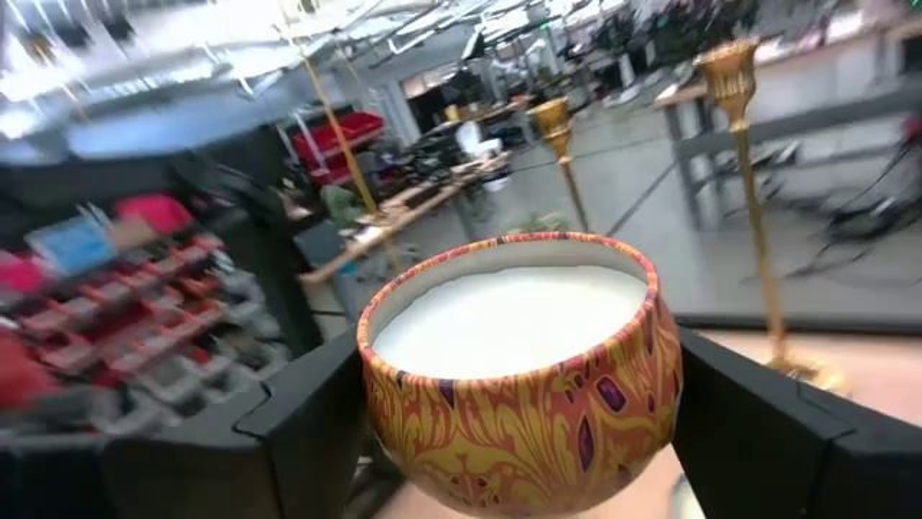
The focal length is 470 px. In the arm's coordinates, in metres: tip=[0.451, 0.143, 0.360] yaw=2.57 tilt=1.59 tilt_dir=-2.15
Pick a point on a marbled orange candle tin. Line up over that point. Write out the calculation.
Marbled orange candle tin: pixel (513, 359)
Where the gripper would land: (508, 341)
Offset right in the image ≈ 0.002 m
Offset up in the image ≈ -0.022 m
Image right, in the arm's axes = (cos(yaw), sin(yaw)) = (cos(2.57), sin(2.57)) = (-0.841, 0.541)
Image up, in the arm's axes = (-sin(yaw), cos(yaw)) = (-0.541, -0.841)
Move = offset right * image right + offset up * image up = 0.002 * (-0.841, 0.541) + (-0.022) * (-0.541, -0.841) = (0.010, 0.020) m
Target = tip + move = (0.451, 0.143) + (0.010, 0.020) = (0.461, 0.163) m
Length of the move = sqrt(0.010^2 + 0.020^2) = 0.022 m
Lined up before moving (within 0.02 m)? 0.022 >= 0.02, so no
